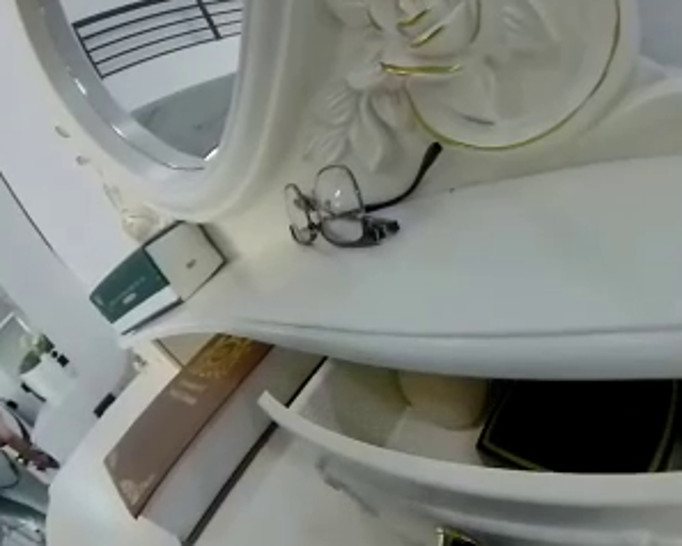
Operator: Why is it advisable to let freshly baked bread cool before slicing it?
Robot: Cooling allows the crumb to set, so that the bread slices cleanly and does not become gummy.
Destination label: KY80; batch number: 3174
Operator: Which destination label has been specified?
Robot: KY80
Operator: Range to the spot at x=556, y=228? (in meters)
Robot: 0.111 m.
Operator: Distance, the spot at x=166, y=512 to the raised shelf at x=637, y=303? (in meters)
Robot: Roughly 0.283 m in a straight line.
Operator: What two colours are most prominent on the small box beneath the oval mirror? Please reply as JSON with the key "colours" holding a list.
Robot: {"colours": ["green", "white"]}
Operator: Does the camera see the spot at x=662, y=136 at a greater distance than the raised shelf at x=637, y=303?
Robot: Yes
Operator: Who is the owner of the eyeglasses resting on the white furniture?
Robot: The photo does not reveal who owns the eyeglasses.
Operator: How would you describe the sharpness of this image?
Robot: Somewhat soft and blurry.
